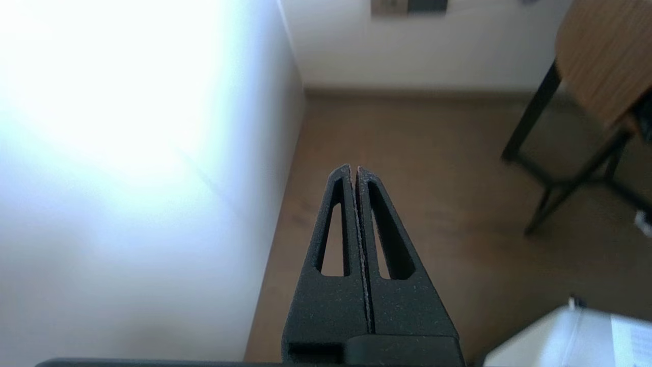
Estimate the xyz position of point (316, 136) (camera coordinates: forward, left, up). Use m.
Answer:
(1.141, 0.034, 0.177)

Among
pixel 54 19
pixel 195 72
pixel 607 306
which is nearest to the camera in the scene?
pixel 54 19

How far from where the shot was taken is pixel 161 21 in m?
0.468

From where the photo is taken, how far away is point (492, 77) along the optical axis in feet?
3.265

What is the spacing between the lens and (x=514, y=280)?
2.769ft

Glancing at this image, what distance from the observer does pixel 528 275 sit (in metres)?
0.842

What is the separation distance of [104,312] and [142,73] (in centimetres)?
31.5

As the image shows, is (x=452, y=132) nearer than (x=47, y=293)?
No

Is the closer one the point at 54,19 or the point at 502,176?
the point at 54,19

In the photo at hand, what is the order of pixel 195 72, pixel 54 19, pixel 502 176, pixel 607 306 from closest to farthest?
pixel 54 19
pixel 195 72
pixel 607 306
pixel 502 176

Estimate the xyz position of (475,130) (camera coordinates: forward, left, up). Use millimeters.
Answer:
(1032, -467, 180)

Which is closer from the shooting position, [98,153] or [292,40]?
[98,153]

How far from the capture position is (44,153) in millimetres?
325

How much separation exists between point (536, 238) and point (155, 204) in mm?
905

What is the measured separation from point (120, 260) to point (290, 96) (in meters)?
0.747

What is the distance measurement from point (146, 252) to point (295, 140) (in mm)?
714

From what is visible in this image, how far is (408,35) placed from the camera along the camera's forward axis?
3.011ft

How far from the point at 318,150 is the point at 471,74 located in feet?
1.741

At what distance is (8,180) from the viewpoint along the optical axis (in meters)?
0.297

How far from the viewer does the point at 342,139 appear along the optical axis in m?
1.117

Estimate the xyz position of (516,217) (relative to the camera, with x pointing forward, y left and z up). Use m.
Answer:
(0.906, -0.523, -0.080)

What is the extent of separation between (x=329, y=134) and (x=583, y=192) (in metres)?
0.762

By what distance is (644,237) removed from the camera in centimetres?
82.3
